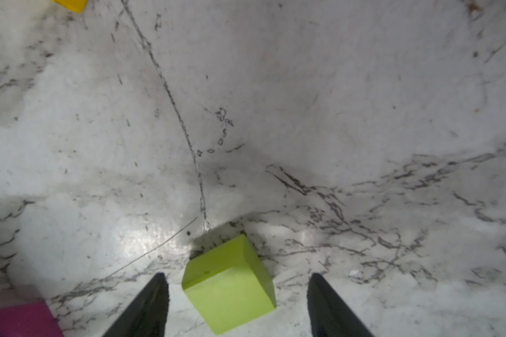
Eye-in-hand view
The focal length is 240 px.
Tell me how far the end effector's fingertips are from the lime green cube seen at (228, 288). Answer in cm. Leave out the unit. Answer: 0.4
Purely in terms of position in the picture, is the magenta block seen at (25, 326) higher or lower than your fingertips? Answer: Lower.
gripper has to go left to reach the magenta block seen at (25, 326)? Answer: Yes.
